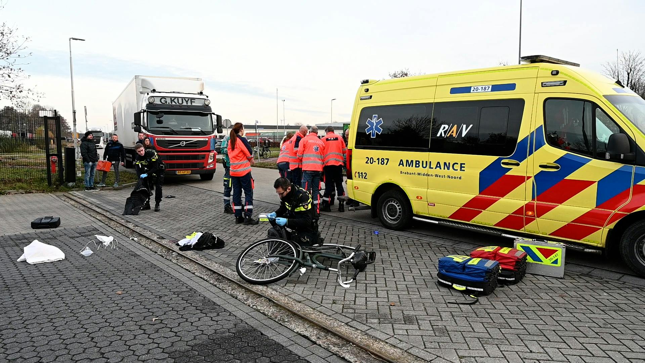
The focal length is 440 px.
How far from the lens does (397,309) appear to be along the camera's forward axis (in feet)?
15.4

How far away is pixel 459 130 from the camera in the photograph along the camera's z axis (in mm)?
7168

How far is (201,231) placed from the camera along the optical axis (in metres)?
8.50

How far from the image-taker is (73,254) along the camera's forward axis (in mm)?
6988

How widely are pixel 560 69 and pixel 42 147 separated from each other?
16.0 m

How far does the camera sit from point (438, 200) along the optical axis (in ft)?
24.7

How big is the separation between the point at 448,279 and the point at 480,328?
3.61 feet

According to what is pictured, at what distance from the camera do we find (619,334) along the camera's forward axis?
406 centimetres

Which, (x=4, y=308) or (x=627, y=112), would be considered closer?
(x=4, y=308)

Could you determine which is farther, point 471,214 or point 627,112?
point 471,214

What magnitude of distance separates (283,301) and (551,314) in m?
2.86

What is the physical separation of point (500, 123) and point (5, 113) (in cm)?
1548

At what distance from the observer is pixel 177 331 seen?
4.18 m

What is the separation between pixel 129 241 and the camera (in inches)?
312

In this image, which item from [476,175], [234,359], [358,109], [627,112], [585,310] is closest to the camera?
[234,359]

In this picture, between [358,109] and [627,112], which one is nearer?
[627,112]

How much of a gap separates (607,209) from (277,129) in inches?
2841

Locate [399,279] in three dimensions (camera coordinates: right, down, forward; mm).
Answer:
(994, 1267, 5625)

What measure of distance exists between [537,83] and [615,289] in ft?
9.62

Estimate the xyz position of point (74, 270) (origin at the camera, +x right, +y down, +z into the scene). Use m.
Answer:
(-3.48, 1.25, 6.13)

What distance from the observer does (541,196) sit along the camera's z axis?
620 cm

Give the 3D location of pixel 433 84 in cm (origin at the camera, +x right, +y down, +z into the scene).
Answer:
(193, -169, 760)

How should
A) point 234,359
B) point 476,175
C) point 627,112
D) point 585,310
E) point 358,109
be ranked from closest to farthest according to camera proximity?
point 234,359
point 585,310
point 627,112
point 476,175
point 358,109
